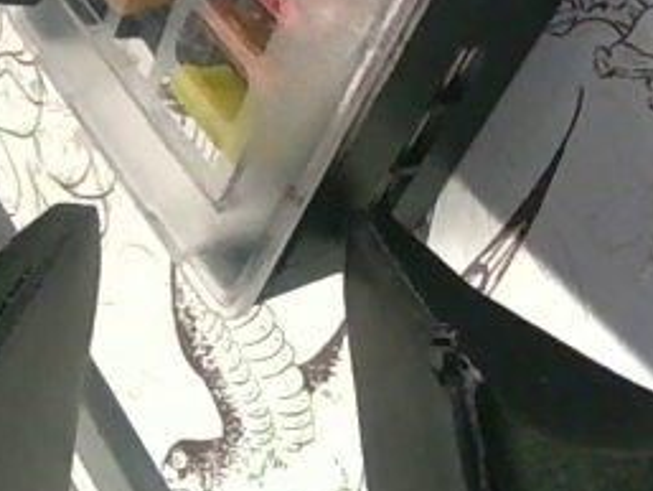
**Checking: how far is the spot at (191,293) from my camera right now?
a) 23.0 centimeters
b) 15.6 centimeters**
a) 23.0 centimeters

**Work out which of the spot at (298,474) and the spot at (600,189) is closer to the camera.
a) the spot at (298,474)
b) the spot at (600,189)**
b) the spot at (600,189)

**How far into the scene is the spot at (135,446), counting from the camera?
a) 16.5 centimeters
b) 6.0 centimeters
c) 9.9 centimeters
d) 27.6 centimeters**
d) 27.6 centimeters

**Let me know whether the spot at (392,426) is farther from the camera than 6.3 centimeters.
a) Yes
b) No**
a) Yes

**What distance separates the spot at (105,370) from the camera?
a) 11.5 centimeters
b) 17.6 centimeters
c) 26.9 centimeters
d) 7.6 centimeters**
c) 26.9 centimeters

**Can you tell how far the spot at (268,242) is from the camera?
a) 14.6 centimeters
b) 7.3 centimeters
c) 10.3 centimeters
d) 20.6 centimeters**
a) 14.6 centimeters

**From the spot at (191,293), how far is the spot at (135,446)?
a) 3.4 centimeters
b) 6.6 centimeters
c) 12.7 centimeters**
b) 6.6 centimeters

**What is the distance between the spot at (600,189) and the spot at (392,426), measured point to point?
a) 2.8 centimeters
b) 6.1 centimeters**
b) 6.1 centimeters

